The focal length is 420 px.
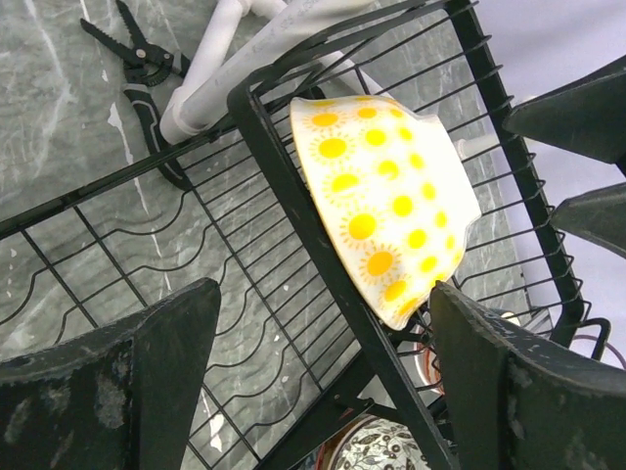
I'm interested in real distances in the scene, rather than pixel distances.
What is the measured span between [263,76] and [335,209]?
6.2 cm

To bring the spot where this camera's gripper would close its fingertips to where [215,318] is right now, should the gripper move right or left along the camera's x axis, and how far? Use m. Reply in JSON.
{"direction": "left", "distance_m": 0.037}

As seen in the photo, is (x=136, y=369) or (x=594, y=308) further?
(x=594, y=308)

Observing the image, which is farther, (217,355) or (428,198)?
(217,355)

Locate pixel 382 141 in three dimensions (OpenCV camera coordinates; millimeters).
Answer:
(28, -37, 168)

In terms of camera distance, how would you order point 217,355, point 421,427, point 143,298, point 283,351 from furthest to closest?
point 283,351 → point 217,355 → point 143,298 → point 421,427

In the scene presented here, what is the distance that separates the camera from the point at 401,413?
0.707 feet

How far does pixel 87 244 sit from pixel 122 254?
0.028 m

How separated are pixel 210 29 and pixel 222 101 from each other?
15.0 cm

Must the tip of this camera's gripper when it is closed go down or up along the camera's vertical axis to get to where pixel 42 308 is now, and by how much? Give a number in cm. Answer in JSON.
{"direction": "down", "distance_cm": 3.8}

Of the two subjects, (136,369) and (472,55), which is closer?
(136,369)

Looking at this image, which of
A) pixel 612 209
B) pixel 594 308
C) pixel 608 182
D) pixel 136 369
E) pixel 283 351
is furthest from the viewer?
pixel 594 308

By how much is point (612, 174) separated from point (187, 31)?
65.1cm

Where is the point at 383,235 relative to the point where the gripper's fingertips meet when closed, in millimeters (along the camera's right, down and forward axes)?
(24, -18, 14)

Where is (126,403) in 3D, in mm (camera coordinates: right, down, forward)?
(-37, 34, 87)

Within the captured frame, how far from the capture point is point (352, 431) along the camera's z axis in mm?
392

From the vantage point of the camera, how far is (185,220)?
0.404 metres

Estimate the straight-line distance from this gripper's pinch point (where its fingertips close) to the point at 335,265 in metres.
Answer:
0.039

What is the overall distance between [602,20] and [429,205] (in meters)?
0.670

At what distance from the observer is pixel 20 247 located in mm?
328

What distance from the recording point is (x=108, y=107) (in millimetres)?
377

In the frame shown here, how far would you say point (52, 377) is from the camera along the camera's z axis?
0.068 meters

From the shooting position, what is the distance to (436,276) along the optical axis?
0.176 metres

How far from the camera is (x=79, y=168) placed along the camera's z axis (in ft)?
1.175

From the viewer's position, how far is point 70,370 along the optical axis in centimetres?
7.3

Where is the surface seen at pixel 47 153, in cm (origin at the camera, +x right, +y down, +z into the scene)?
(-21.0, -6.5, 34.6)

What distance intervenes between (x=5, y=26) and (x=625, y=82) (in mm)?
427
